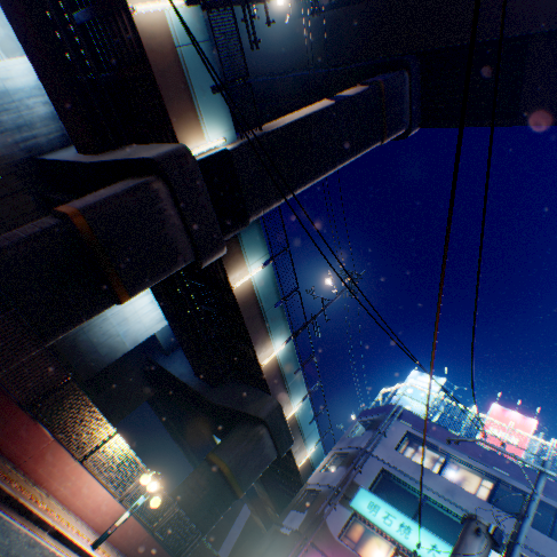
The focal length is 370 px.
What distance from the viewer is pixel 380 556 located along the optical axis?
1727 centimetres

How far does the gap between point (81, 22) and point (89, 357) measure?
16306 mm

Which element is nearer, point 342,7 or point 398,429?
point 398,429

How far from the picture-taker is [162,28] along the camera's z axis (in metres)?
12.4

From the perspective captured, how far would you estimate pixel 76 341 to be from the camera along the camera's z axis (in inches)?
833

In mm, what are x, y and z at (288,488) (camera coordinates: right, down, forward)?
(907, 17594, 29189)

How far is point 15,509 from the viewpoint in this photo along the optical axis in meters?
7.96

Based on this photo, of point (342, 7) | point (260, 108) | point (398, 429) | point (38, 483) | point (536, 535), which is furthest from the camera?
point (260, 108)

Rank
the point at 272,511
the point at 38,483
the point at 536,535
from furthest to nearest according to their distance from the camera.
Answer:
1. the point at 272,511
2. the point at 536,535
3. the point at 38,483

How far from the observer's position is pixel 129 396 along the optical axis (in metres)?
26.7

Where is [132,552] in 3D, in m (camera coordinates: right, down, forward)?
(-5.31, 10.05, 12.96)

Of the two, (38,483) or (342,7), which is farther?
(342,7)

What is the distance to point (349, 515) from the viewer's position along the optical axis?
736 inches

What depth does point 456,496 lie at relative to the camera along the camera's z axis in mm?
18129

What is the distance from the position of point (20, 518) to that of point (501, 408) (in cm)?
2638

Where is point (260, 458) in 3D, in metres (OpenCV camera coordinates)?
(-0.99, 10.12, 19.89)

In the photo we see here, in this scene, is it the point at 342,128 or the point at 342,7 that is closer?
the point at 342,128

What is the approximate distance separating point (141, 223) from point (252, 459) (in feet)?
45.7

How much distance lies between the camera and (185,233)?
1362 centimetres

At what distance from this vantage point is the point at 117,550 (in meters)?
12.3

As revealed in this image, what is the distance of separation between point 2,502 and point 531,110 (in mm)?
26069

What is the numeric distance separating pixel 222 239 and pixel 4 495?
32.5ft

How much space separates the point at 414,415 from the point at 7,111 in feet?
87.8
